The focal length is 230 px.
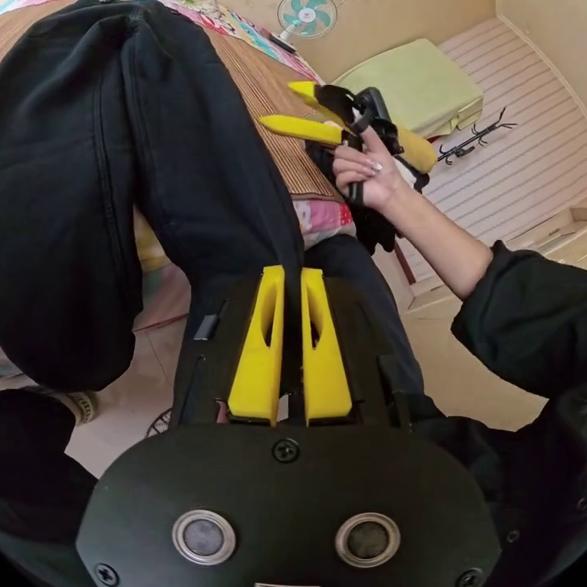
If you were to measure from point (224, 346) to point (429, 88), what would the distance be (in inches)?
83.96

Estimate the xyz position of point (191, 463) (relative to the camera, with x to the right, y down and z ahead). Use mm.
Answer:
(-25, 43, 45)

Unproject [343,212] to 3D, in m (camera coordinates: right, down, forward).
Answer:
(0.098, -0.156, 0.419)

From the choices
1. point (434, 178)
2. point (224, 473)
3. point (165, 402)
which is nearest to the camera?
point (224, 473)

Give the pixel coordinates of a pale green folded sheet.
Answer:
(406, 80)

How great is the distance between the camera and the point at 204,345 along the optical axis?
79 millimetres

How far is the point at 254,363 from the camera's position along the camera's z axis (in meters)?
0.075

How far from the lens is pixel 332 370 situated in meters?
0.074

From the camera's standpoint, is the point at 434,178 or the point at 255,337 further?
the point at 434,178

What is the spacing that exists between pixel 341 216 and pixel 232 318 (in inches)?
15.03

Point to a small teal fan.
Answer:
(307, 14)

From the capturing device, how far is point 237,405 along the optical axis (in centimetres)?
6.4

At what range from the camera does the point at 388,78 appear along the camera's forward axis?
1.174 metres

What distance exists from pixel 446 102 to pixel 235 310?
2.088 metres

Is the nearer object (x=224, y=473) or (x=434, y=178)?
(x=224, y=473)

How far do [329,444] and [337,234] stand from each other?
1.310 ft

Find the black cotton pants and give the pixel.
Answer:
[107,161]

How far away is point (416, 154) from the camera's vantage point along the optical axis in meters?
0.507

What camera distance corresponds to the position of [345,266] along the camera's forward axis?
386 millimetres

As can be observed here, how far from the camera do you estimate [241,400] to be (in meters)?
0.065
